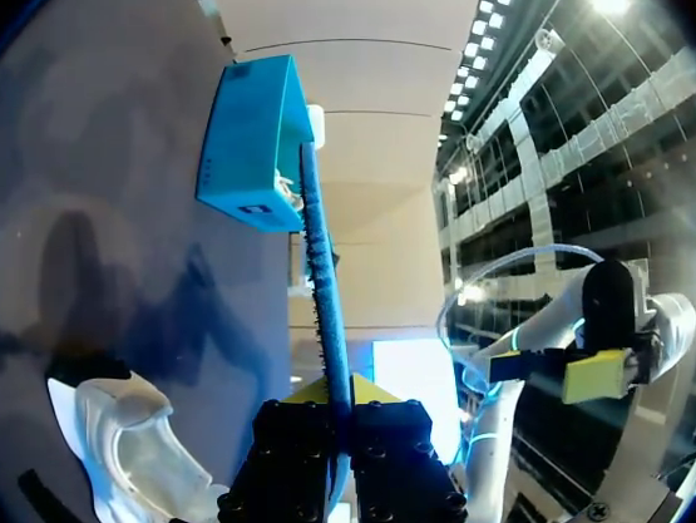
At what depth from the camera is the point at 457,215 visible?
711.2cm

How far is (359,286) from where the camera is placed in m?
2.44

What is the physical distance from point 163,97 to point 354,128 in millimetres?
2335

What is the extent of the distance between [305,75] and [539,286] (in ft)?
16.80

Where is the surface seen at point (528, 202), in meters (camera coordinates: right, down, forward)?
(3.675, -1.243, 4.412)

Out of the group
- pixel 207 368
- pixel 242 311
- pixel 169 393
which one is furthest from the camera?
pixel 242 311

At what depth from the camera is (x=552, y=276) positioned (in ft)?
12.58

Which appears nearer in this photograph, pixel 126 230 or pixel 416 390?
pixel 126 230

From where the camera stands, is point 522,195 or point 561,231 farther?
point 522,195

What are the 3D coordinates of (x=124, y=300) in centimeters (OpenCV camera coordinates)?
(-25.1, 4.0, 21.7)

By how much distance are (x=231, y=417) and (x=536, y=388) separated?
18.663 ft

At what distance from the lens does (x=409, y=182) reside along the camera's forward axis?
9.105 ft

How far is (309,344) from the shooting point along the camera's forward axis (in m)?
2.21

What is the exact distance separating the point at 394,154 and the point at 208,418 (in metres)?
2.65

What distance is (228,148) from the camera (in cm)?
37.6

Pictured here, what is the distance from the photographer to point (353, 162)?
2.62 meters

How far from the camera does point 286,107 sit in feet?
1.89
